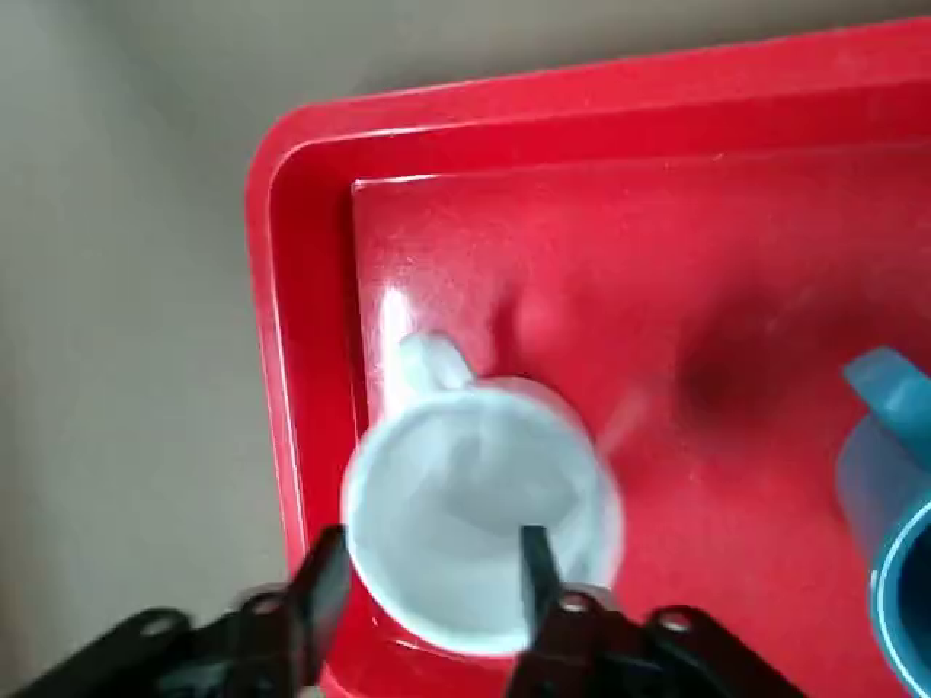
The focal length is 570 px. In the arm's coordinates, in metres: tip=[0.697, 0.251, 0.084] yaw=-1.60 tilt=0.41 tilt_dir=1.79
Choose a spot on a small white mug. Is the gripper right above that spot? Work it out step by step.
Small white mug: at (480, 511)
Where the gripper would land: (496, 478)
Error right in the image ≈ -0.006 m
Error up in the image ≈ -0.012 m
Image right, in the arm's axes = (cos(yaw), sin(yaw)) = (cos(-1.60), sin(-1.60)) = (-0.029, -1.000)
Image up, in the arm's axes = (-sin(yaw), cos(yaw)) = (1.000, -0.029)
Move = error right × image right + error up × image up = -0.006 × (-0.029, -1.000) + (-0.012) × (1.000, -0.029) = (-0.012, 0.006) m
Goal = tip + move = (0.697, 0.251) + (-0.012, 0.006) = (0.685, 0.257) m
Distance to move = √((-0.012)² + 0.006²) = 0.013 m
Lined up (within 0.02 m)? 0.013 < 0.02, so yes
